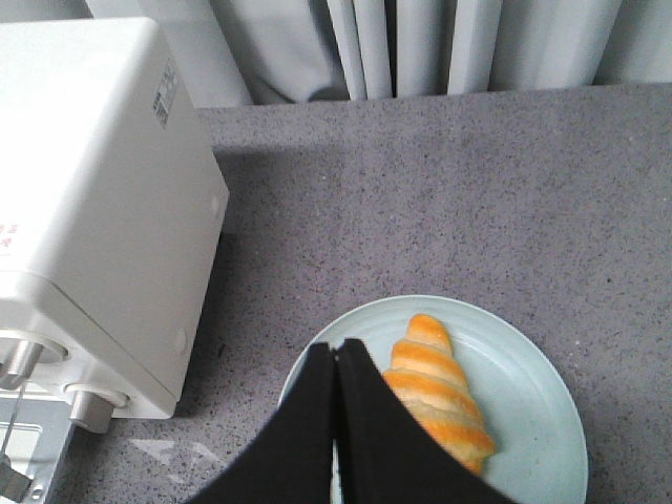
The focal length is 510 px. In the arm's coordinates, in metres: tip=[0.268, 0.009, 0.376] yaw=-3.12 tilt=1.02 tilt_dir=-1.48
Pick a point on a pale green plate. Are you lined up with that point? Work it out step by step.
Pale green plate: pixel (536, 441)
Spot straight below the gripper: below the image
Offset right in the image ≈ 0.100 m
Offset up in the image ≈ 0.057 m
Image right, in the arm's axes = (cos(yaw), sin(yaw)) = (cos(-3.12), sin(-3.12)) = (-1.000, -0.022)
Image up, in the arm's axes = (-sin(yaw), cos(yaw)) = (0.022, -1.000)
Move = offset right × image right + offset up × image up = 0.100 × (-1.000, -0.022) + 0.057 × (0.022, -1.000) = (-0.099, -0.059) m
New position = tip + move = (0.268, 0.009) + (-0.099, -0.059) = (0.169, -0.050) m
Distance to move = √((-0.099)² + (-0.059)²) = 0.115 m
Lined up (within 0.02 m)? 0.115 ≥ 0.02, so no
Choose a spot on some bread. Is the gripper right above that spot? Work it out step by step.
Bread: pixel (436, 394)
Spot straight below the gripper: below the image
Offset right in the image ≈ 0.037 m
Offset up in the image ≈ 0.075 m
Image right, in the arm's axes = (cos(yaw), sin(yaw)) = (cos(-3.12), sin(-3.12)) = (-1.000, -0.022)
Image up, in the arm's axes = (-sin(yaw), cos(yaw)) = (0.022, -1.000)
Move = offset right × image right + offset up × image up = 0.037 × (-1.000, -0.022) + 0.075 × (0.022, -1.000) = (-0.035, -0.076) m
New position = tip + move = (0.268, 0.009) + (-0.035, -0.076) = (0.233, -0.067) m
Distance to move = √((-0.035)² + (-0.076)²) = 0.084 m
Lined up (within 0.02 m)? 0.084 ≥ 0.02, so no
